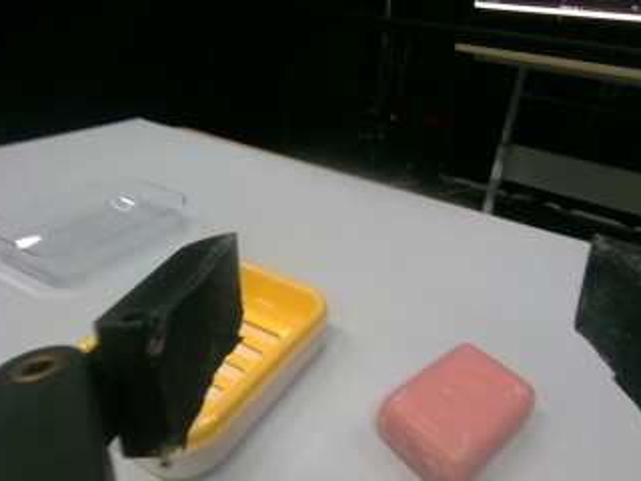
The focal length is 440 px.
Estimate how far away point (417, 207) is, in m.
0.502
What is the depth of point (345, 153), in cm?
231.0
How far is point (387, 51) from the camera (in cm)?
207.1
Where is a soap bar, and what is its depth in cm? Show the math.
Pixel: (455, 409)
Edge pixels: (414, 377), (496, 450)
Size in the image = sqrt((496 - 414)^2 + (450 - 377)^2) = 110 px
Actual size ≈ 5.2 cm
Distance = focal length * actual size / size in the image = 440 * 5.2 / 110 = 20.8 cm
